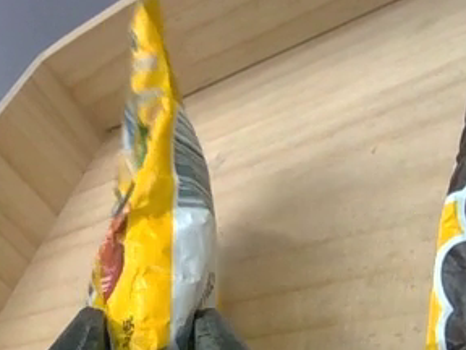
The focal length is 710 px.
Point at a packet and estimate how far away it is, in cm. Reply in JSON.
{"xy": [151, 289], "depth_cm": 13.7}
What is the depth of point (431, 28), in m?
0.224
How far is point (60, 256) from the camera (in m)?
0.295
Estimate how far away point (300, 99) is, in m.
0.251
